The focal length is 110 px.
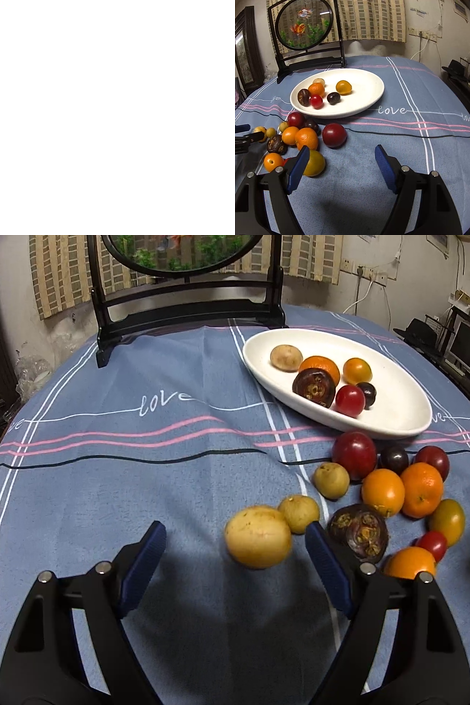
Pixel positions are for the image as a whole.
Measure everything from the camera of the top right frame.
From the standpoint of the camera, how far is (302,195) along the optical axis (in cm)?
11.8

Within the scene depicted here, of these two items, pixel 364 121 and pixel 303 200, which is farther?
pixel 364 121

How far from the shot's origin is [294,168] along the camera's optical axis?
0.070m

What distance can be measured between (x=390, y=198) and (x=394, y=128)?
12.4 centimetres

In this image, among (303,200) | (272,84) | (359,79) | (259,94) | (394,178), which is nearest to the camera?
(394,178)

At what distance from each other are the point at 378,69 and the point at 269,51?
4.925 ft

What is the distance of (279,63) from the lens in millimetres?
447

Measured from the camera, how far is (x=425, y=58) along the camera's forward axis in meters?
0.842

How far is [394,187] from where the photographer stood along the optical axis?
0.064 m

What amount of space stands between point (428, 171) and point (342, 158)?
144 mm

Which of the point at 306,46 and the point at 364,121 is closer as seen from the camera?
the point at 364,121

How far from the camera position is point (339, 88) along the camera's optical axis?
0.278m

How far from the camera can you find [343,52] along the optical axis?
1.400ft

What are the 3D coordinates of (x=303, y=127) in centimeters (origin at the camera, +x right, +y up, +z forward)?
(-9.7, -2.0, 20.4)

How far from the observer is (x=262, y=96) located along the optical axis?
36.2 centimetres

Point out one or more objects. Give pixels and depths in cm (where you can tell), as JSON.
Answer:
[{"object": "smooth yellow-green fruit", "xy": [315, 162], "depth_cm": 13.3}, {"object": "dark wooden stand", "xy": [308, 59]}, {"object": "glossy white oval dish", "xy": [362, 87], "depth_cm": 31.5}]

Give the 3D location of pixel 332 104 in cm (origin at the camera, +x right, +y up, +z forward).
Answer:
(-4.9, 3.0, 26.4)

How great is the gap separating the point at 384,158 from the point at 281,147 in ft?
0.579
